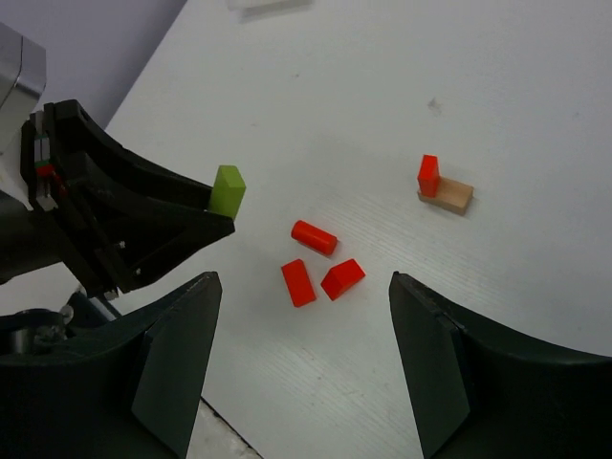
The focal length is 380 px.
Question: In relation to the small lime-green wooden block @ column 228, row 188, is the small red wooden block @ column 427, row 174 right or left in the image?
A: right
B: left
Answer: A

Question: Is advancing the gripper 10 centimetres too little to take its fingertips up to the small red wooden block @ column 427, row 174?
A: Yes
B: No
Answer: A

